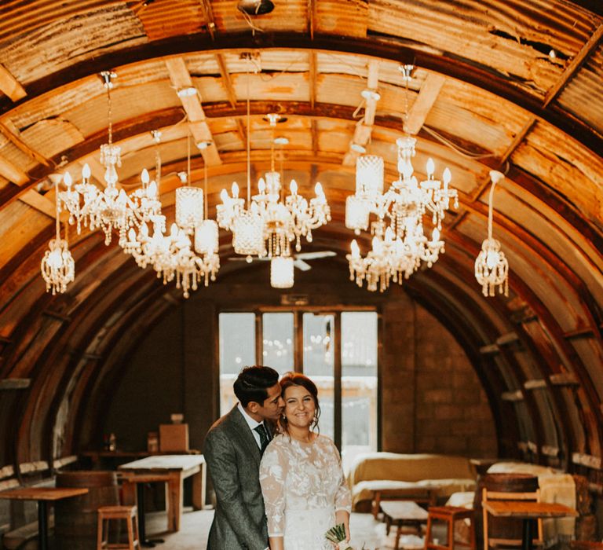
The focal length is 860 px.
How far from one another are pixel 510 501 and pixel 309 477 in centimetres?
499

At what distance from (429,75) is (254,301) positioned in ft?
31.7

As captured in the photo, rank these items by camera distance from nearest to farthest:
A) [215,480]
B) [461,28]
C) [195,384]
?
[215,480] < [461,28] < [195,384]

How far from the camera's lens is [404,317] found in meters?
15.4

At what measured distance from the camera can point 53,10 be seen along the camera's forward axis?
197 inches

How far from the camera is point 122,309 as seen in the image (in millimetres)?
13000

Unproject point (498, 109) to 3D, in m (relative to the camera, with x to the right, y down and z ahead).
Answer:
(1.45, -1.22, 6.34)

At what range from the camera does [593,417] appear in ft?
31.0

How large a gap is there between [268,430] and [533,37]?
277 centimetres

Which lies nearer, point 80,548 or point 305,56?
point 305,56

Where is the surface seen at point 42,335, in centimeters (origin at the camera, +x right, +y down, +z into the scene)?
(-326, 76, 1085)

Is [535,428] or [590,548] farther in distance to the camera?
[535,428]

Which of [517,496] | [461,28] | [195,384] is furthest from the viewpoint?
[195,384]

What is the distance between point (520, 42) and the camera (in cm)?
520

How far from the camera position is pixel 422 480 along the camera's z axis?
1423 centimetres

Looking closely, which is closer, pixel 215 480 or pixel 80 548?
pixel 215 480

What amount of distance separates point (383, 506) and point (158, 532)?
3.31m

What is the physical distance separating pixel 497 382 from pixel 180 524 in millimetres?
5680

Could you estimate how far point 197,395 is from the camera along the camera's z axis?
1544 centimetres

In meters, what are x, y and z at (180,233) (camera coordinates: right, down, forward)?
(-1.17, -0.40, 8.38)

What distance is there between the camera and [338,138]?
8.52 metres

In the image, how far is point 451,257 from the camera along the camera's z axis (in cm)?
1112

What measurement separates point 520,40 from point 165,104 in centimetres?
328
